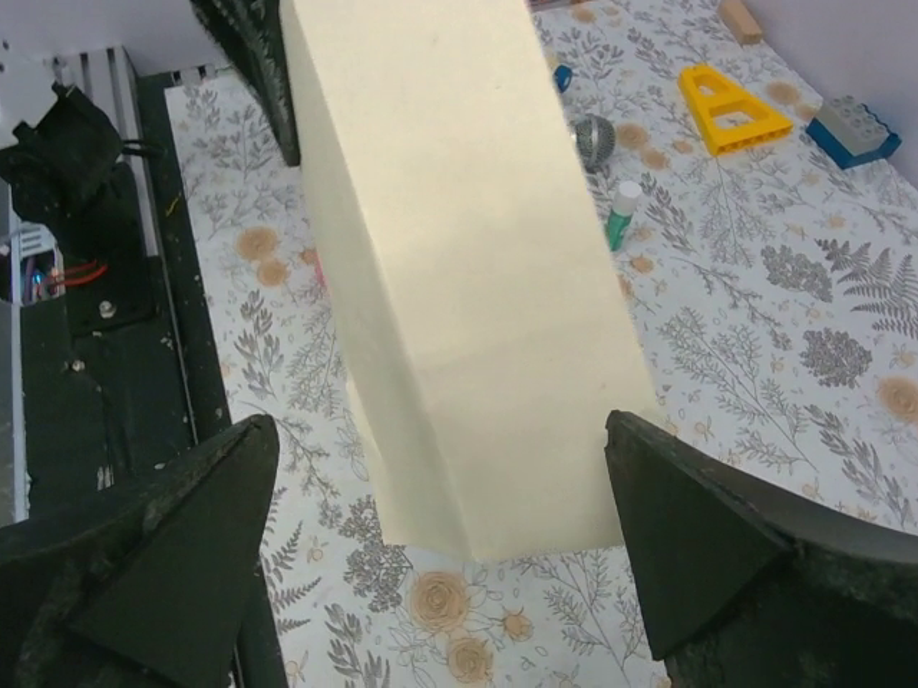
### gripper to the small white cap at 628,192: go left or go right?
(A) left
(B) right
B

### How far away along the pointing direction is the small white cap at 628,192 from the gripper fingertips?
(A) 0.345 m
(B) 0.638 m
A

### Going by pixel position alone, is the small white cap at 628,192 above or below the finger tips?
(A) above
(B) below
A

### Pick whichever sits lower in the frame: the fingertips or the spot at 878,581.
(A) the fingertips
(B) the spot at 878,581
B

